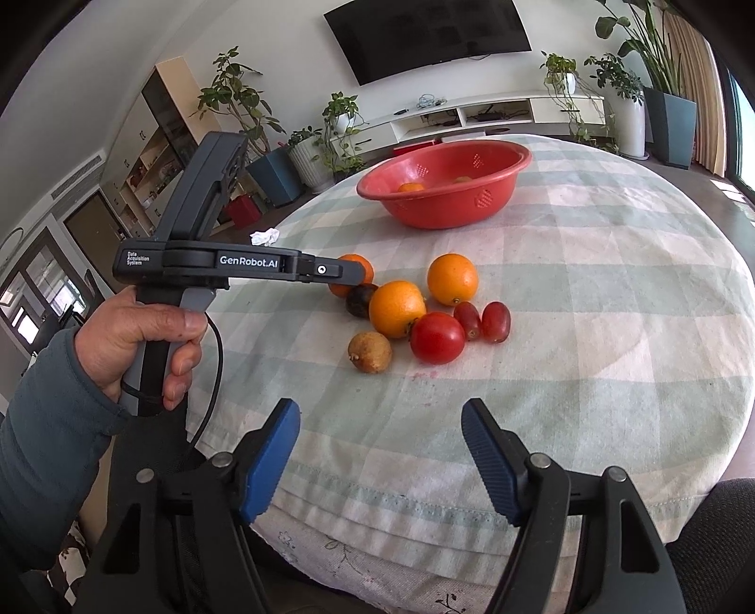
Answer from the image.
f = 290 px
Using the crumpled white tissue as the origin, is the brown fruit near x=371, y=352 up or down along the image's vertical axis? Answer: down
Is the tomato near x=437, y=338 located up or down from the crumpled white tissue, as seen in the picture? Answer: down
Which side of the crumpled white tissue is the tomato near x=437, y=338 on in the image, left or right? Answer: right
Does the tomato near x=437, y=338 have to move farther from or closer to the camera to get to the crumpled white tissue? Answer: farther
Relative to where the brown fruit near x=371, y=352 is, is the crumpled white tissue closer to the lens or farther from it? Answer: farther
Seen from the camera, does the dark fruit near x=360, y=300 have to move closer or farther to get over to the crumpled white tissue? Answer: farther
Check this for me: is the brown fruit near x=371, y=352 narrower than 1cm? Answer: no
